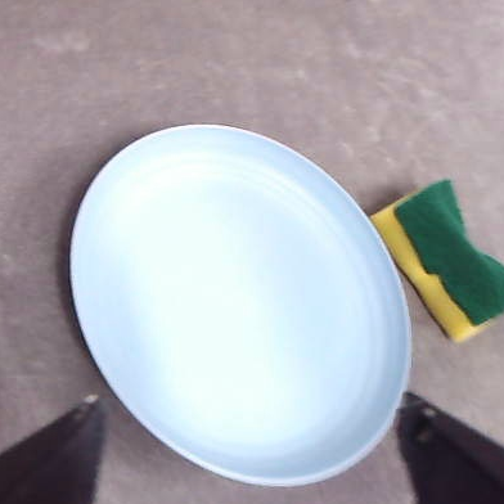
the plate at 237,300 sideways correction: 0.3 inches left
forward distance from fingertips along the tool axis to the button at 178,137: Button not found
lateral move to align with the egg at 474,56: No egg visible
